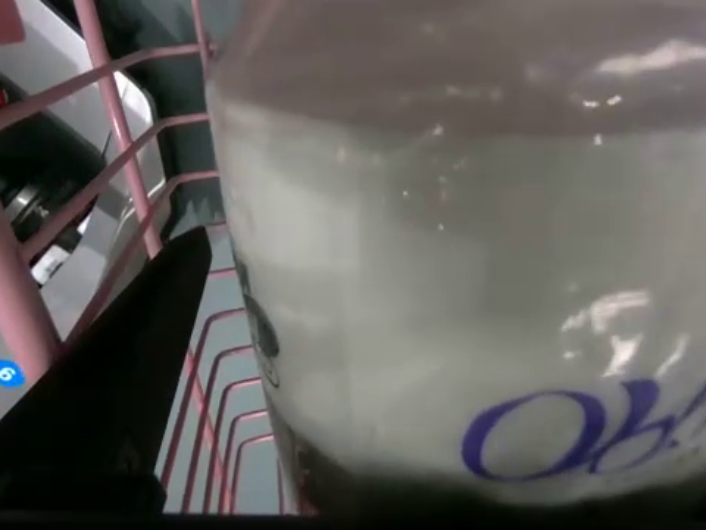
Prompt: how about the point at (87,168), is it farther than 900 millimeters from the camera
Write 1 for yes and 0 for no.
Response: 0

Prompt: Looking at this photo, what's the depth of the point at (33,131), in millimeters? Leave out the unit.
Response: 528

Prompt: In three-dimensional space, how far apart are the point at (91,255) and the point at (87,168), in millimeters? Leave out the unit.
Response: 104

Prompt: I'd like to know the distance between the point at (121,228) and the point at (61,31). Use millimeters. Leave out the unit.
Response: 207

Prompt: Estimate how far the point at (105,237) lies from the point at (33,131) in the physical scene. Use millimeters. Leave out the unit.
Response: 135

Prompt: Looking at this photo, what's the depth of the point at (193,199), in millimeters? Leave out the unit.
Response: 700

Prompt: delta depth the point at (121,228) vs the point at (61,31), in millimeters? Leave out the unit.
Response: 82

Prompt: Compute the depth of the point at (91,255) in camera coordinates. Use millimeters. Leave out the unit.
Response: 581

